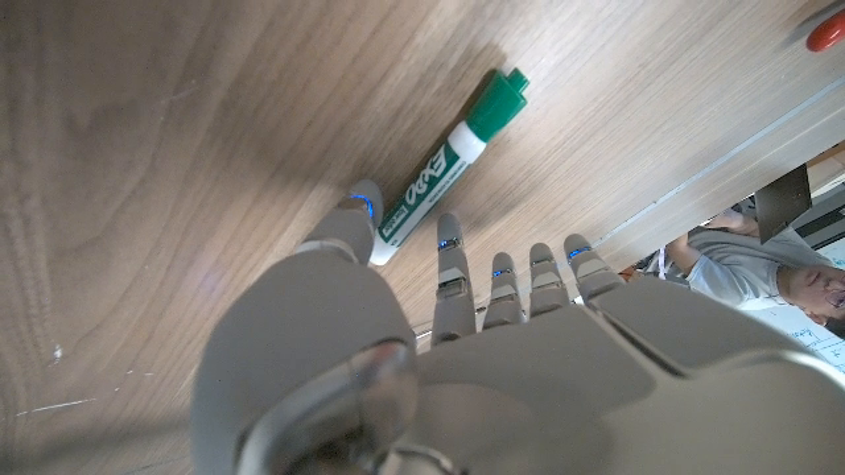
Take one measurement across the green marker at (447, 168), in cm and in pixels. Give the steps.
True span ≈ 1.6 cm
Endpoints: (432, 156), (459, 177)
Apparent span = √((459 − 432)² + (177 − 156)²) = 34 px
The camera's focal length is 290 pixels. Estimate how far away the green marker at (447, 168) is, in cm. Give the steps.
Distance = focal length × true span ÷ apparent span = 290 × 1.6 ÷ 34 = 13.6 cm
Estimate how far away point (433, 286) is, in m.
0.291
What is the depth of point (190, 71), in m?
0.090
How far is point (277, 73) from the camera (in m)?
0.098
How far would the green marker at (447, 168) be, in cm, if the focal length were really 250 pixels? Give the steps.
Distance = focal length × true span ÷ apparent span = 250 × 1.6 ÷ 34 = 11.8 cm
